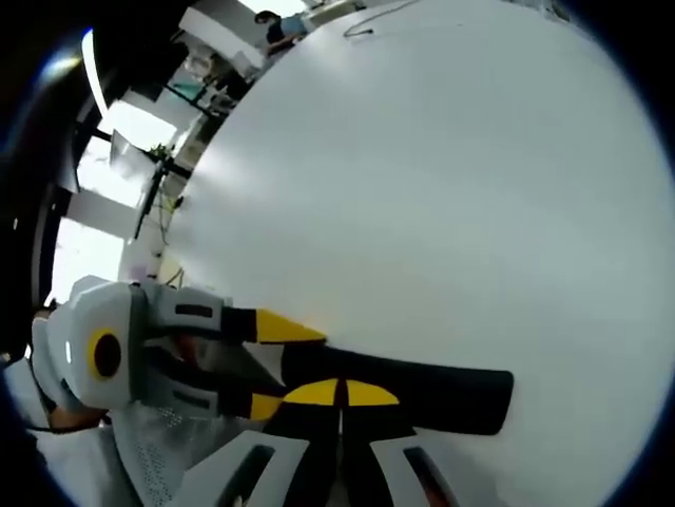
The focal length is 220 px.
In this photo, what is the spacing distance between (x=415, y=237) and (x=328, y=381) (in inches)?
4.01

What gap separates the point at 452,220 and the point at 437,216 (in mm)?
11

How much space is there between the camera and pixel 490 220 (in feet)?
0.373

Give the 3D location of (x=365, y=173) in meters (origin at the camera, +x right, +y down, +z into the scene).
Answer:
(0.022, -0.082, 0.174)

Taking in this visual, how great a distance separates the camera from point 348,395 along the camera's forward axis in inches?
3.25

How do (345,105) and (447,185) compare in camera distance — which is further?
(345,105)

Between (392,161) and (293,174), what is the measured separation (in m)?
0.115

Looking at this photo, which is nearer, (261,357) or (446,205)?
(446,205)

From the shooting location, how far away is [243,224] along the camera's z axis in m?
0.256

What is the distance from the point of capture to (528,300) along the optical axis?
92 millimetres

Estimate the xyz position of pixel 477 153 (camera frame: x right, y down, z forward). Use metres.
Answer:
(0.102, -0.087, 0.125)

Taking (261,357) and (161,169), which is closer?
(261,357)

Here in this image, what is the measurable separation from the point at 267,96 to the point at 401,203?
497 millimetres

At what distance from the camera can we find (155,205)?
200.0cm

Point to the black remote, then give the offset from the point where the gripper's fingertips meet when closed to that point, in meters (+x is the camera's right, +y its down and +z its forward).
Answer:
(422,382), offset (0.032, 0.002, -0.028)

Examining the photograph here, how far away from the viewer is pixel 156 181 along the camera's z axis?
1.591ft

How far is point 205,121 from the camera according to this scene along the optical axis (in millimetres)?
1351

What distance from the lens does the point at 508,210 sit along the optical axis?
0.353 feet
